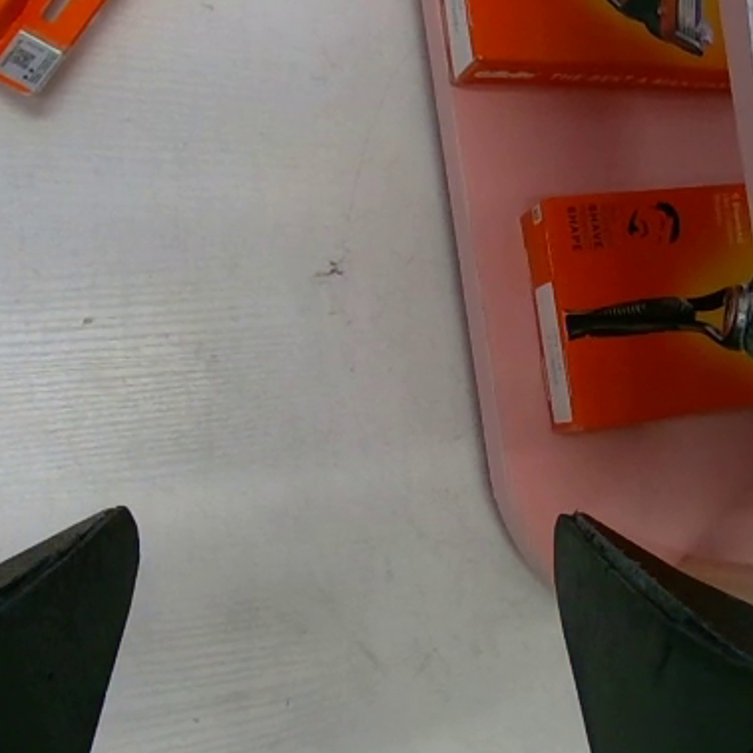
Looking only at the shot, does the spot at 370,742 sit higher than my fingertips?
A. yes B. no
B.
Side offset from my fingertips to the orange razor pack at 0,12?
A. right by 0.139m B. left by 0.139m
B.
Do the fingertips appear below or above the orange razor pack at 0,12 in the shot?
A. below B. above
A.
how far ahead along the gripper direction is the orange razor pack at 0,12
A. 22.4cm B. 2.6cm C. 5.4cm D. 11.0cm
A.
